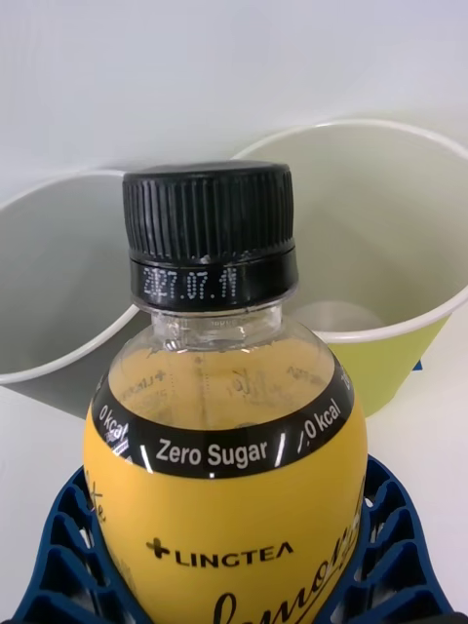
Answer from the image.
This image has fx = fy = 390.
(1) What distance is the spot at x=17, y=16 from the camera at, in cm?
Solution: 24.8
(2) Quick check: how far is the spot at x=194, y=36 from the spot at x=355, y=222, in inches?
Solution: 8.2
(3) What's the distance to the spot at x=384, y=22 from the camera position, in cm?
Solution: 25.7
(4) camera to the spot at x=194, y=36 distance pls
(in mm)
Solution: 261
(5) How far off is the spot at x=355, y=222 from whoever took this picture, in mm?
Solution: 367
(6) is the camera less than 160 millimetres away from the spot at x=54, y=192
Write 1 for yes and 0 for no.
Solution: 0
